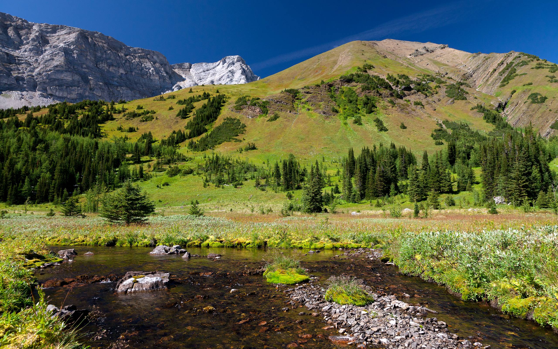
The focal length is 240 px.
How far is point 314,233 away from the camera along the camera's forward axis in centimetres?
2723

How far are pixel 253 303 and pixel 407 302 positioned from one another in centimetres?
659

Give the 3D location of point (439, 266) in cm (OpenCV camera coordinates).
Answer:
(851, 486, 1288)

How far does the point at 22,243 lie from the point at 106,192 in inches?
2754

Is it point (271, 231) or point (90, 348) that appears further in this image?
point (271, 231)

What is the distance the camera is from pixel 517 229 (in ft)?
44.5

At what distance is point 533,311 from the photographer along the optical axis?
865 centimetres

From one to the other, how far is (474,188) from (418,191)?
2157cm

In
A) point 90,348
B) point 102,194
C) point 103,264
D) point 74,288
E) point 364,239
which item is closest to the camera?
point 90,348

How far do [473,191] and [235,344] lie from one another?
3640 inches

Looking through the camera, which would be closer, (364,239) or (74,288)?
(74,288)

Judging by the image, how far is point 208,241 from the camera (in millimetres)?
24797

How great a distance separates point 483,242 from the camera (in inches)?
466

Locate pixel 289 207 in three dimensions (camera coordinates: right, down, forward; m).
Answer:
(2.32, 7.30, 53.28)

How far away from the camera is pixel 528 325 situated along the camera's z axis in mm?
8500

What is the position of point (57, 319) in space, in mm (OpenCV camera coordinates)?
(-5092, 3327, 5582)

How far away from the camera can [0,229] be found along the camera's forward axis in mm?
27297

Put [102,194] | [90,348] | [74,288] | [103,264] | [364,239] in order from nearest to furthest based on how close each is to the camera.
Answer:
[90,348] → [74,288] → [103,264] → [364,239] → [102,194]

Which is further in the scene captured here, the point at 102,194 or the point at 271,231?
the point at 102,194

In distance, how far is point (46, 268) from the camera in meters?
14.8

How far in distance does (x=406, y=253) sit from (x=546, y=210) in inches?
2137

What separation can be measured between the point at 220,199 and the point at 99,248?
5523 centimetres

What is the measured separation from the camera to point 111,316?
8.94 meters
